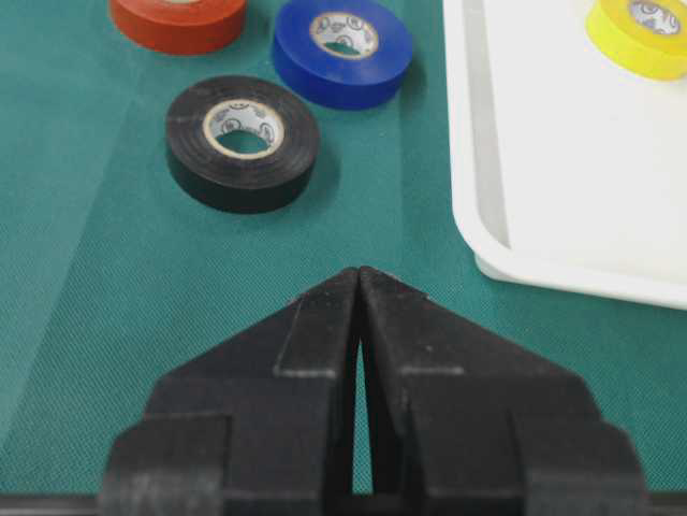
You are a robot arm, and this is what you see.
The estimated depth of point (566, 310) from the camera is 30.1 centimeters.
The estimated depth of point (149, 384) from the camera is 24.2 centimeters.
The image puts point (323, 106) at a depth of 33.8 centimeters.
